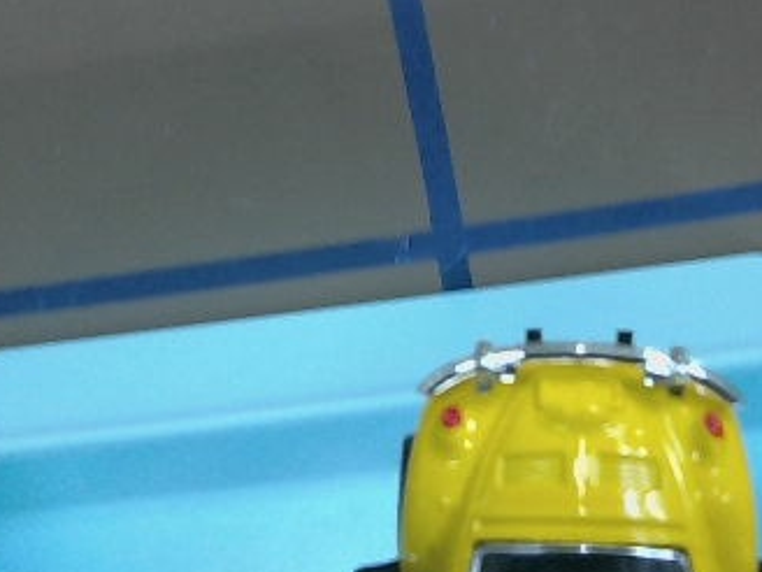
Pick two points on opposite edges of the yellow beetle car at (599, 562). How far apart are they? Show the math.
Actual size ≈ 4.6 cm
Edges: (403, 562), (756, 562)
Size in pixels = 756 - 403 = 353 px
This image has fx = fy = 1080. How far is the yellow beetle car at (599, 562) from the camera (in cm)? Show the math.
Distance = focal length * actual size / size in pixels = 1080 * 4.6 / 353 = 14.1 cm
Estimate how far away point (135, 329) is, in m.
0.366
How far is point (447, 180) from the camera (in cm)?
34.3
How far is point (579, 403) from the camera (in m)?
0.141
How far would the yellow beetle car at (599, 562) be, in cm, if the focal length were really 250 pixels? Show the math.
Distance = focal length * actual size / size in pixels = 250 * 4.6 / 353 = 3.3 cm
